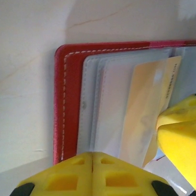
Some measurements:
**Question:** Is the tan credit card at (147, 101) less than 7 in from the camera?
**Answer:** yes

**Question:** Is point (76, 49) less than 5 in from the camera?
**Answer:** yes

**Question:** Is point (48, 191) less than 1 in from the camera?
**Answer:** no

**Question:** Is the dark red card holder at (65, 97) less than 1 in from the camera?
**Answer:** no

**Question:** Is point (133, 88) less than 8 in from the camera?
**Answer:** yes

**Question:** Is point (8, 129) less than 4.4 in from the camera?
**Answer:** yes

